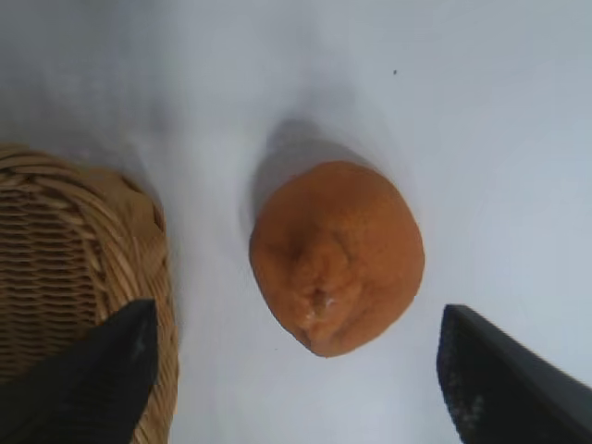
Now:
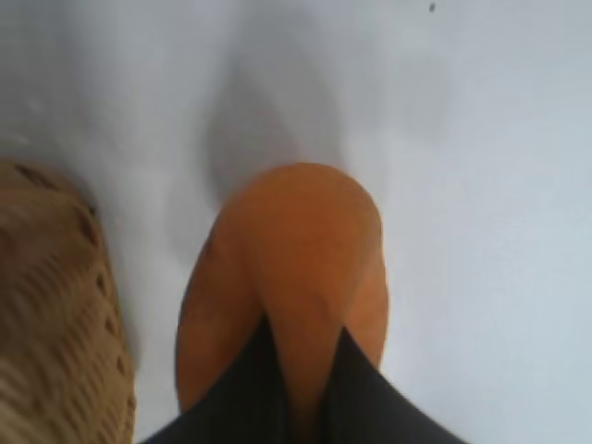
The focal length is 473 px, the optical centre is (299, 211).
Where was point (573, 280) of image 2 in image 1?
[505, 264]
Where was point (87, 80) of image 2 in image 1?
[161, 121]
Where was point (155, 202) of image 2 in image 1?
[201, 208]
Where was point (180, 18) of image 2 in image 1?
[227, 81]
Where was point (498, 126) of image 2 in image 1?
[440, 150]
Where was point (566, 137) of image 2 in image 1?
[487, 157]
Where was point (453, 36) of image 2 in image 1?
[406, 91]
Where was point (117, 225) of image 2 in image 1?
[171, 226]
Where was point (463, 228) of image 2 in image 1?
[423, 224]
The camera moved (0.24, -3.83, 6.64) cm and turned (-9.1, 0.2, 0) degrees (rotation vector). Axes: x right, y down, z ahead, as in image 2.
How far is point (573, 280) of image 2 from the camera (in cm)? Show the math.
In image 1: (505, 264)
Lens distortion: small
Corrected for the turn = (505, 264) rotated by (9.1, -0.2, 0) degrees = (502, 189)
Shift in y = 189 - 280 = -91 px
Pixels from centre = 189 - 211 = -22 px
Depth = (focal length · move down - pixels from centre · move ahead) / shift = (473 · (-3.83) - (-22) · 6.64) / (-91) = (-1811.59 - (-146.08)) / (-91) = -1665.51 / (-91) = 18.3 cm
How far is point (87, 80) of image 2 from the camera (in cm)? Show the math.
In image 1: (161, 121)
Lens distortion: small
Corrected for the turn = (161, 121) rotated by (9.1, -0.2, 0) degrees = (153, 40)
Shift in x = 153 - 87 = 66 px
Pixels from centre = 153 - 299 = -146 px
Depth = (focal length · move right - pixels from centre · move ahead) / shift = (473 · 0.24 - (-146) · 6.64) / 66 = (113.52 - (-969.44)) / 66 = 1082.96 / 66 = 16.4 cm
